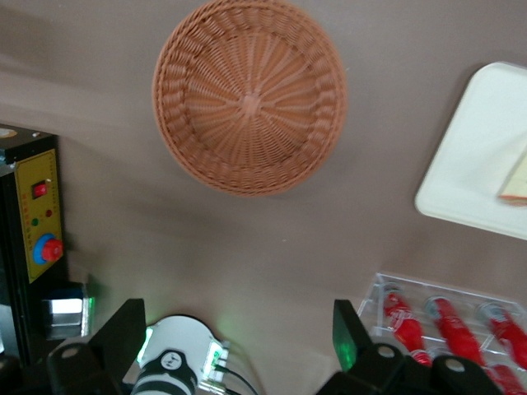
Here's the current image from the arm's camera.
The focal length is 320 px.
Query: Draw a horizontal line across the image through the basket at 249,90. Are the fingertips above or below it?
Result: below
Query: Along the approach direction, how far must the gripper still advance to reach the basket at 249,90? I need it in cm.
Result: 38.4 cm
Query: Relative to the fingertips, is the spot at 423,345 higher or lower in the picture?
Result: lower
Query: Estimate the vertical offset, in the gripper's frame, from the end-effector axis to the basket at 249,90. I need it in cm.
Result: 17.1 cm up
